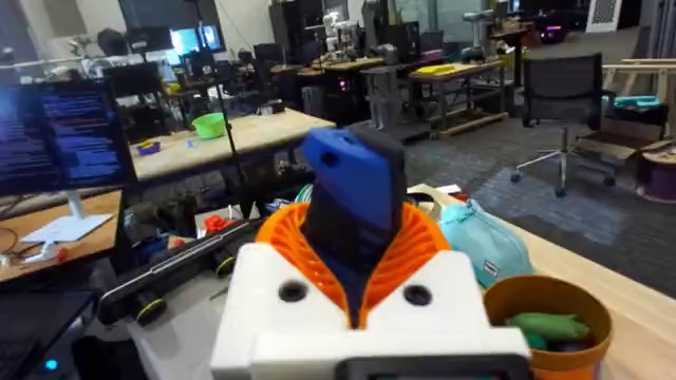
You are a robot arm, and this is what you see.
Operator: Is it the spot at (481, 25) or the vegetable at (544, 321) that's closer to the camera?
Robot: The closer one is the vegetable at (544, 321).
Operator: Quick one: depth of the spot at (656, 114)? Roughly is fine.
Robot: I'd estimate 2.1 meters.
Operator: I want to know how far the spot at (536, 292) is from the camera. Roughly is fine.
Robot: It's roughly 0.5 meters from the lens.
Operator: How far do you reckon the spot at (634, 354) is from the spot at (408, 114)? Roughly is fine.
Robot: It comes to 3.5 meters.
Operator: What's the camera depth reading for the spot at (383, 92)? Roughly is fine.
Robot: 3.5 meters.
Operator: Measure the straight-line distance from the spot at (656, 114) to the vegetable at (544, 321). Roughly is fine.
Robot: My estimate is 2.3 meters.
Operator: Which object, the spot at (634, 354) or the spot at (408, 114), has more distance to the camera?
Robot: The spot at (408, 114), by depth.
Operator: How far does the spot at (600, 168) lie from the point of view of this shot? Roughly is fine.
Robot: It's about 2.3 meters away.
